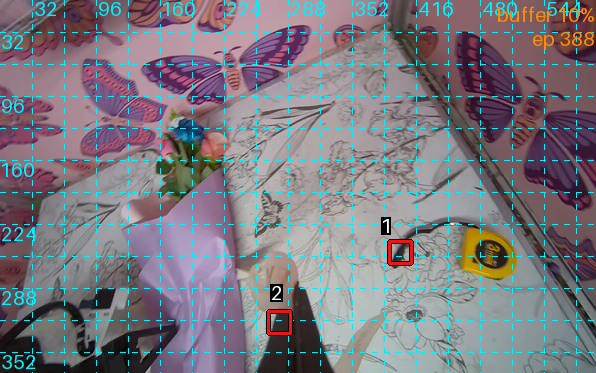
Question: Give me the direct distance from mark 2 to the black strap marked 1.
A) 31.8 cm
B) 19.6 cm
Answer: A) 31.8 cm

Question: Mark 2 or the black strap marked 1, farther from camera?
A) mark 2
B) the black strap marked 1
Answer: B) the black strap marked 1

